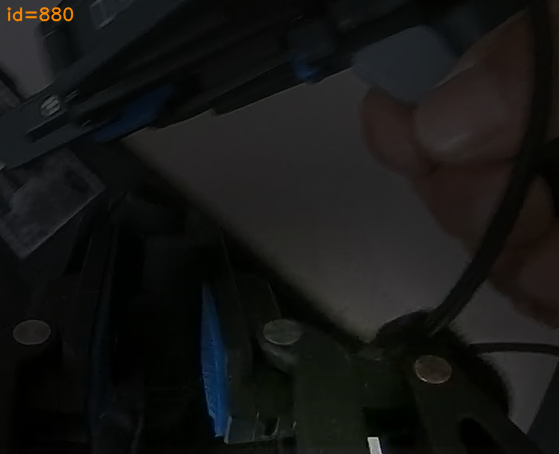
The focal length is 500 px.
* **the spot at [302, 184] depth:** 29.1cm.
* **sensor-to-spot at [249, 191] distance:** 28.3cm.
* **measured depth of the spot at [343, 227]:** 28.0cm.
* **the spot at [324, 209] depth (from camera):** 28.4cm.
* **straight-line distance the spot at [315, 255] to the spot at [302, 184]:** 4.7cm.
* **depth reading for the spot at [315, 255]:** 26.8cm.
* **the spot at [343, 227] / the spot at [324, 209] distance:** 1.5cm.
